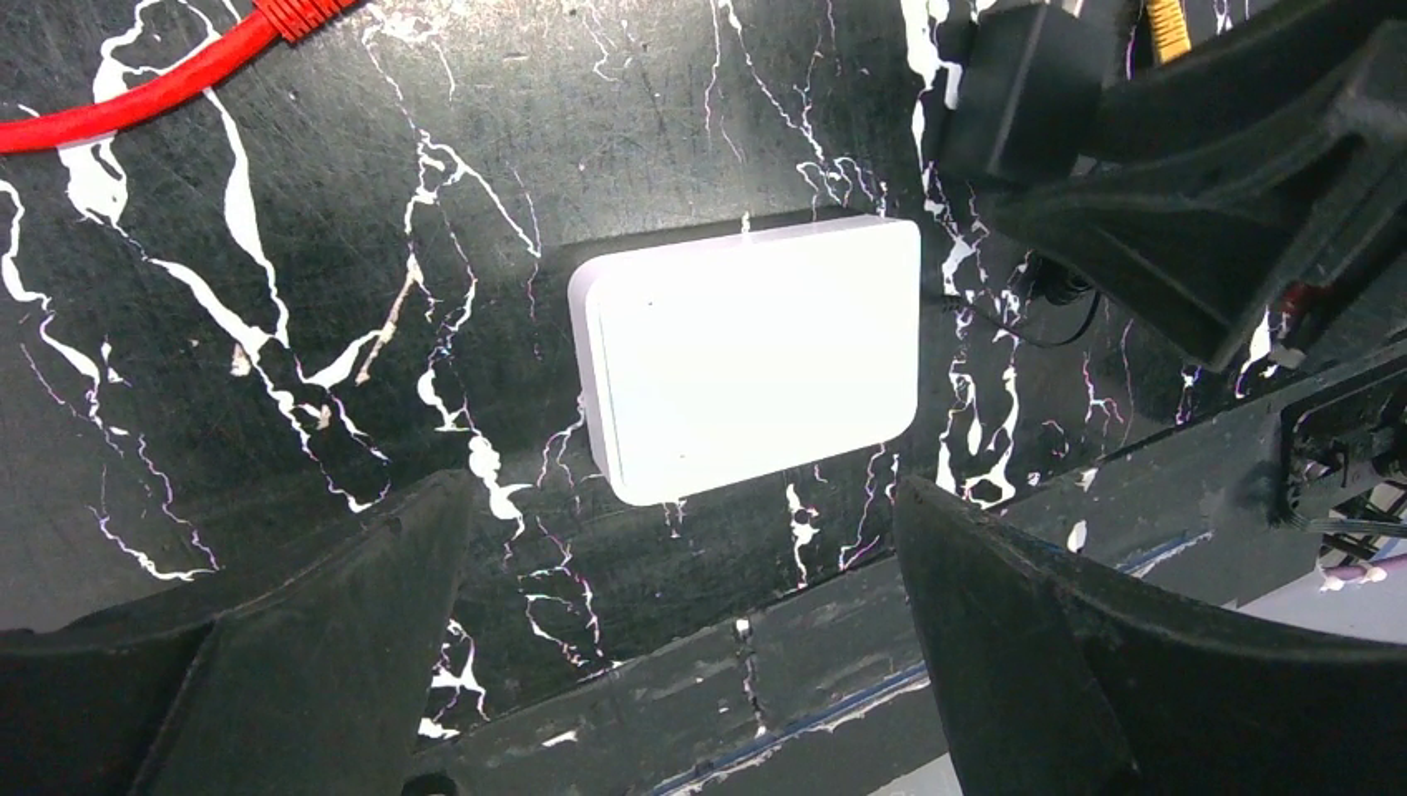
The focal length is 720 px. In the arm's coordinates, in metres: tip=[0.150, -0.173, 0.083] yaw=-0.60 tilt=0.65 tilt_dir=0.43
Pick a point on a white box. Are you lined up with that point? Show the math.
White box: at (747, 355)
Where the gripper would land if lowered straight down: (613, 414)
Gap right in the picture ≈ 0.040 m
Gap up in the picture ≈ 0.013 m
Picture right, in the arm's axes = (cos(yaw), sin(yaw)) = (cos(-0.60), sin(-0.60)) = (0.825, -0.565)
Picture up, in the arm's axes = (-sin(yaw), cos(yaw)) = (0.565, 0.825)
Move = gap right × picture right + gap up × picture up = 0.040 × (0.825, -0.565) + 0.013 × (0.565, 0.825) = (0.040, -0.012) m
Target = tip + move = (0.150, -0.173) + (0.040, -0.012) = (0.190, -0.185) m
Distance to move = √(0.040² + (-0.012)²) = 0.042 m
Lined up (within 0.02 m)? 0.042 ≥ 0.02, so no
